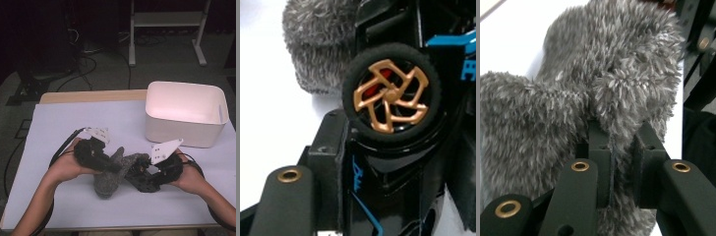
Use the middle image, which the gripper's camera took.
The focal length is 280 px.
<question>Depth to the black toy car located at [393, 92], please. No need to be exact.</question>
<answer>About 7 cm.</answer>
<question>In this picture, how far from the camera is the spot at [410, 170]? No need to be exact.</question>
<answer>About 8 cm.</answer>
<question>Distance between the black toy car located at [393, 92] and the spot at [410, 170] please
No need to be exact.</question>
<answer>About 2 cm.</answer>
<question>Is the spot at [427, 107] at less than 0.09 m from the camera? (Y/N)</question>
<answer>Y.</answer>
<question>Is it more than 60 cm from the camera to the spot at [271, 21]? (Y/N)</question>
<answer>N.</answer>
